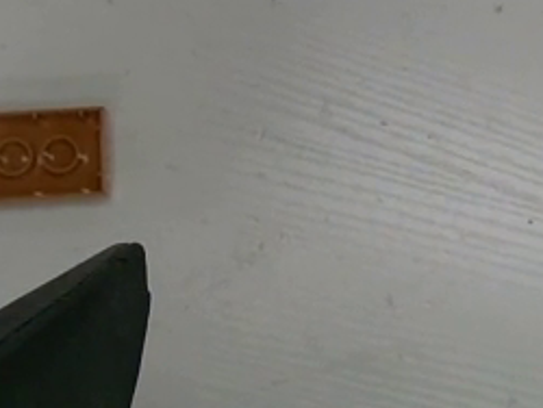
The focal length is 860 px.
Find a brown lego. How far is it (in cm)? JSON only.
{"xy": [44, 153], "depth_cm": 29.7}
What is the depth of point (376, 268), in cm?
31.3
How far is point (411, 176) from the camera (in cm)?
32.0
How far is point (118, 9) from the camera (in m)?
0.319
